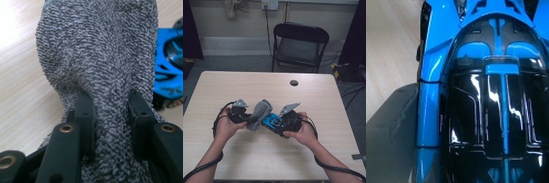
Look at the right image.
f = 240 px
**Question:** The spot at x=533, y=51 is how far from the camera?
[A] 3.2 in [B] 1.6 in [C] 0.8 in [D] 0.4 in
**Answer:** [A] 3.2 in

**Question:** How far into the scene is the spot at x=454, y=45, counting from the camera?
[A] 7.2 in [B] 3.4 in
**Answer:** [B] 3.4 in

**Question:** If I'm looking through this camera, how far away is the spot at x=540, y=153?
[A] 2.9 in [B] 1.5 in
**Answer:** [A] 2.9 in

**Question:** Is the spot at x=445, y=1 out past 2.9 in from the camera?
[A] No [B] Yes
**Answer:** [B] Yes

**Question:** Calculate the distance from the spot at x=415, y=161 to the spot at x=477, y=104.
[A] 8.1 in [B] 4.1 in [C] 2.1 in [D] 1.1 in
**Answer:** [D] 1.1 in

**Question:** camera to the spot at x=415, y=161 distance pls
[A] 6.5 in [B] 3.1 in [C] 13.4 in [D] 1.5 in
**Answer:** [B] 3.1 in

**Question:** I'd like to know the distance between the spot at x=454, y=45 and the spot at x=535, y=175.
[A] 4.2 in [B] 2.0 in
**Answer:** [B] 2.0 in

